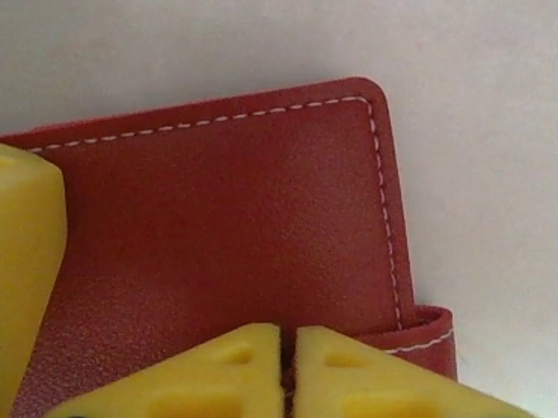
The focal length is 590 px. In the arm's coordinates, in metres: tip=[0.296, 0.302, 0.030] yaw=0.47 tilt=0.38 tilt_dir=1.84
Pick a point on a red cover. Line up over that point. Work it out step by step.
Red cover: at (223, 213)
Going straight down, the gripper lands at: (284, 318)
Offset right in the picture ≈ -0.011 m
Offset up in the picture ≈ 0.022 m
Picture right, in the arm's axes = (cos(yaw), sin(yaw)) = (cos(0.47), sin(0.47)) = (0.892, 0.453)
Picture up, in the arm's axes = (-sin(yaw), cos(yaw)) = (-0.453, 0.892)
Move = offset right × picture right + offset up × picture up = -0.011 × (0.892, 0.453) + 0.022 × (-0.453, 0.892) = (-0.020, 0.015) m
New position = tip + move = (0.296, 0.302) + (-0.020, 0.015) = (0.276, 0.317) m
Length of the move = √((-0.020)² + 0.015²) = 0.025 m
Lined up before moving (within 0.02 m)? 0.025 ≥ 0.02, so no
